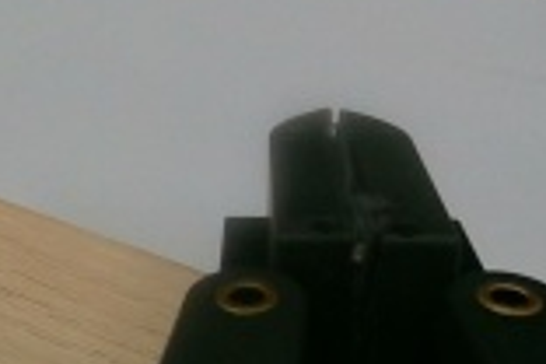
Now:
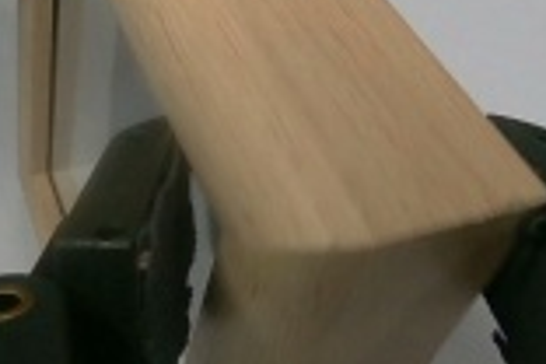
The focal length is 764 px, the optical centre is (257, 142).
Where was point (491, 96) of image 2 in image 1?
hidden
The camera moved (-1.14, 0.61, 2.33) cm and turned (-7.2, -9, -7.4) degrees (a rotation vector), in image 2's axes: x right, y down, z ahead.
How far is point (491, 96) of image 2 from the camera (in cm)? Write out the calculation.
Match in image 1: hidden, so can't triangulate
Depth ≈ 24.7 cm
